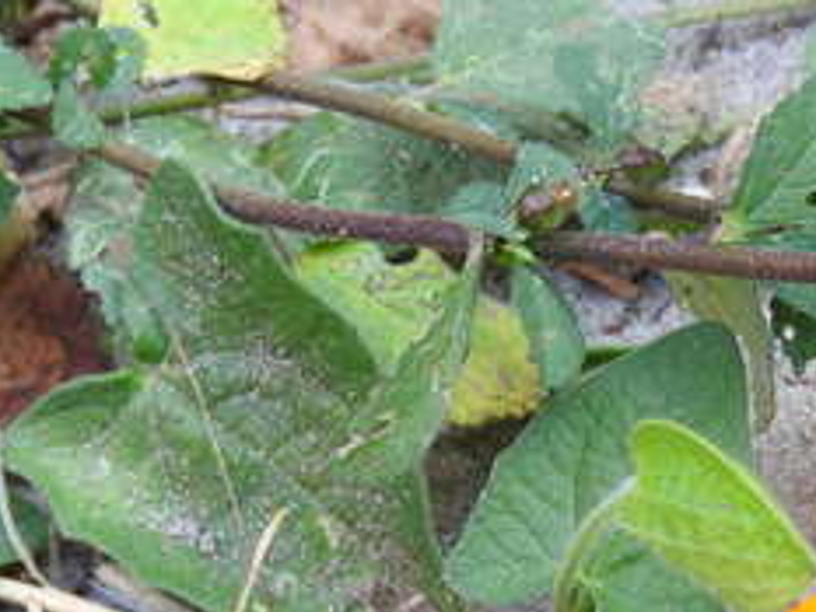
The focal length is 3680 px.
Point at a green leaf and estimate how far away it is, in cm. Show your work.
Location: (243, 435)
Edge pixels: (134, 232), (439, 599)
Size in pixels = √((439 − 134)² + (599 − 232)²) = 477 px
Actual size ≈ 7.1 cm
Depth = focal length × actual size / size in pixels = 3680 × 7.1 / 477 = 54.8 cm
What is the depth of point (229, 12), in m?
0.582
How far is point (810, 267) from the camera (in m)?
0.509
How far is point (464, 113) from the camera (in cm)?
55.9
